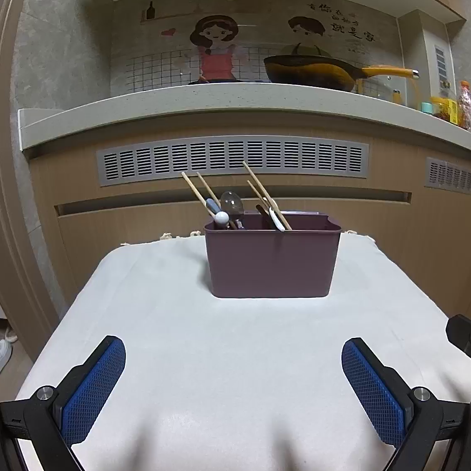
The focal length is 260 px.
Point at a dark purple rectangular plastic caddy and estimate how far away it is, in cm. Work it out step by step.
Location: (258, 260)
Edges: (207, 255), (336, 255)
Apparent size = 336 - 207 = 129 px
True size: about 17.7 cm
Distance = focal length * true size / apparent size = 260 * 17.7 / 129 = 35.7 cm
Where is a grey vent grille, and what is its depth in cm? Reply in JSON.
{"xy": [211, 155], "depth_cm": 47.9}
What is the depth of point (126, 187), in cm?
49.7
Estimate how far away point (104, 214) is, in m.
0.521
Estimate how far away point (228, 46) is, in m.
0.782
